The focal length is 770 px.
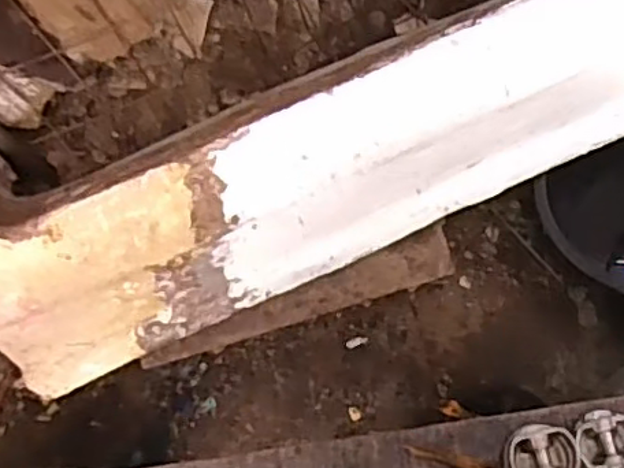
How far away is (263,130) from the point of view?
1.115 metres

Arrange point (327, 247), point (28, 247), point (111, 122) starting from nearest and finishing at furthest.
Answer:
point (28, 247), point (327, 247), point (111, 122)

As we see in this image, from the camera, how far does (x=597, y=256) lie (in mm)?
1374

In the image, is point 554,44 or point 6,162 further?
point 6,162

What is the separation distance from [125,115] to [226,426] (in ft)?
1.869

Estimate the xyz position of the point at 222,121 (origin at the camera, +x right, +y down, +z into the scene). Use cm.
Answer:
(-13.2, -17.1, 118.2)

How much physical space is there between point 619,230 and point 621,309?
15.9 centimetres

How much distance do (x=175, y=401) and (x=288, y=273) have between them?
316 millimetres

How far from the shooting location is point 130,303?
1233mm

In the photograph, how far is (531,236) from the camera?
140.6 centimetres

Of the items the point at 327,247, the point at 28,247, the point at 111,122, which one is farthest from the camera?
the point at 111,122

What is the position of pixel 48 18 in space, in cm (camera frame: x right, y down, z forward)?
(-36.0, -29.9, 111.1)

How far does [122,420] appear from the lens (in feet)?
4.529

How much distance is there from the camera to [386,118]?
1.156 metres

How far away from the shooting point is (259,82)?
1421 millimetres

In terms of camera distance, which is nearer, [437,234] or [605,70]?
[605,70]

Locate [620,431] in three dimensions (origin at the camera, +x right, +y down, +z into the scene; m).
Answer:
(0.328, 0.211, 0.790)

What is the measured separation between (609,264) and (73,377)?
36.94 inches

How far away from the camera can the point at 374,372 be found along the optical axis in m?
1.368

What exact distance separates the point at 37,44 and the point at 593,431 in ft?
3.027

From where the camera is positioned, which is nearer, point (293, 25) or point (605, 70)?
point (605, 70)

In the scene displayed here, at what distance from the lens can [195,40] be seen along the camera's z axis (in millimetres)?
1283

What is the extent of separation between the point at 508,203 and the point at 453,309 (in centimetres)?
23.7
